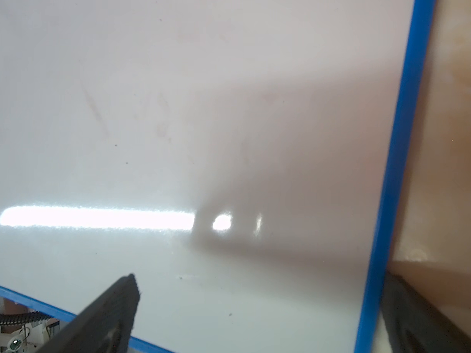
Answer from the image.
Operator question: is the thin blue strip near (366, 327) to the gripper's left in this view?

No.

